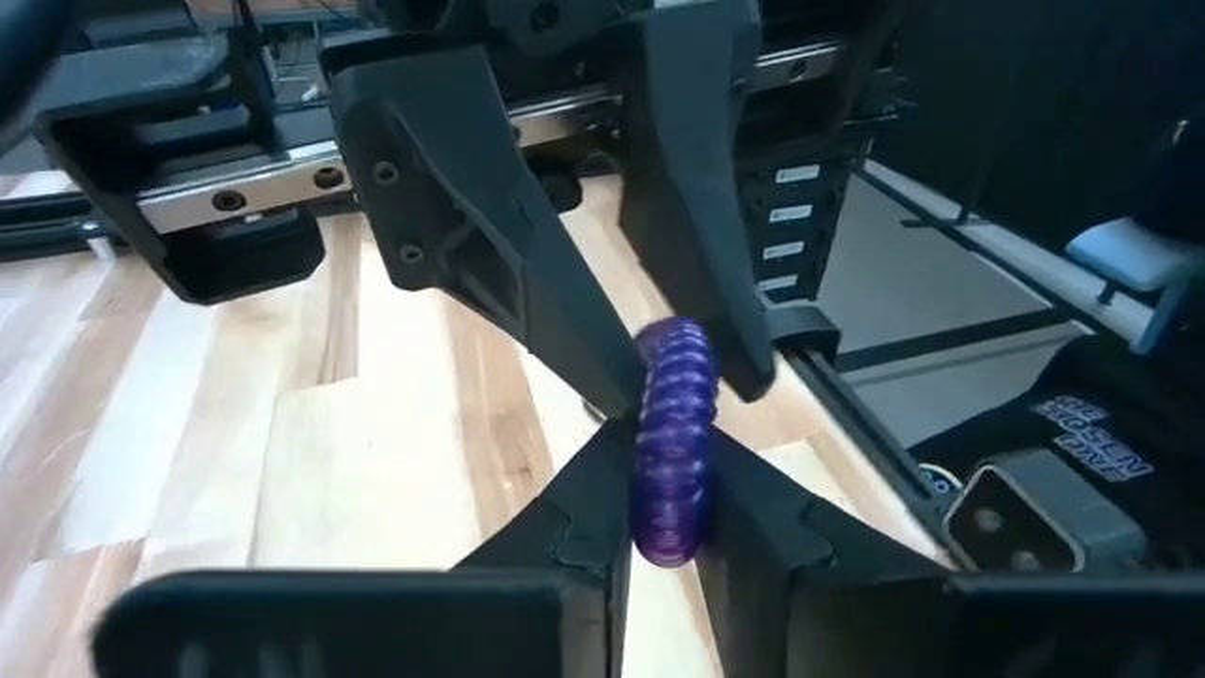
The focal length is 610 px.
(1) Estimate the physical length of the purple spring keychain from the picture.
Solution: 39 mm
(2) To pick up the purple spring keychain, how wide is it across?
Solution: 10 mm
